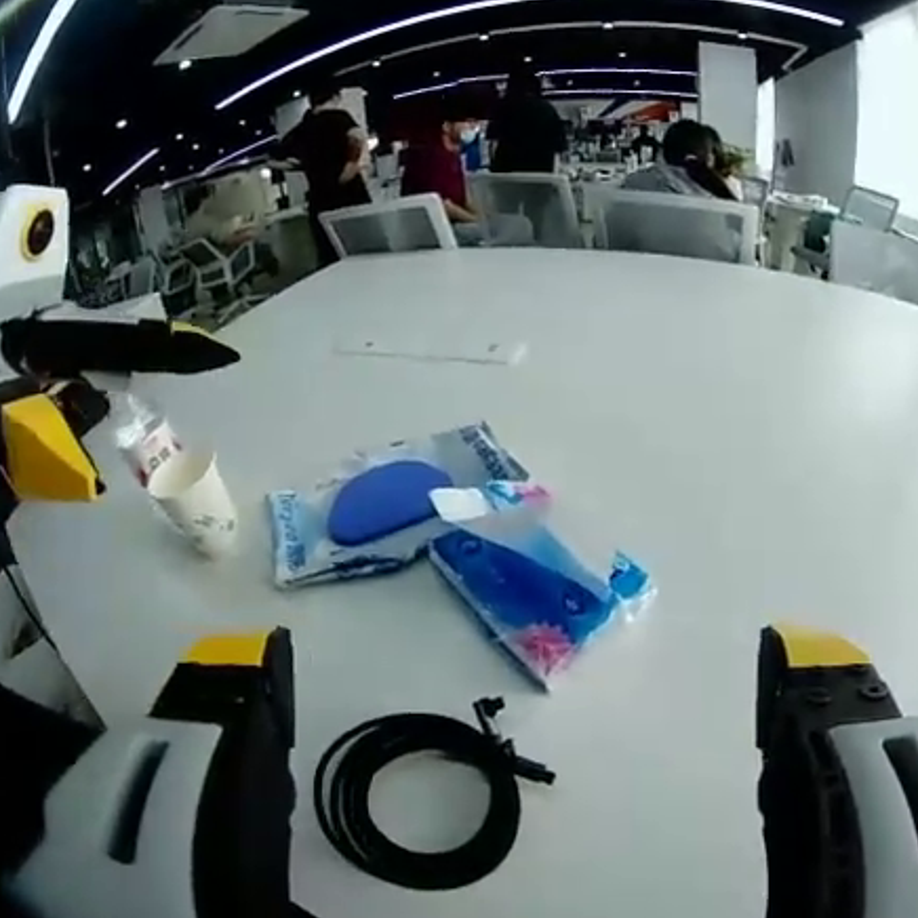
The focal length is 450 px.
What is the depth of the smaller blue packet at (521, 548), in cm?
29.1
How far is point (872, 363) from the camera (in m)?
0.562
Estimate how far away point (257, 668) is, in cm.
7.3
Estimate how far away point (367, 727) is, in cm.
21.5
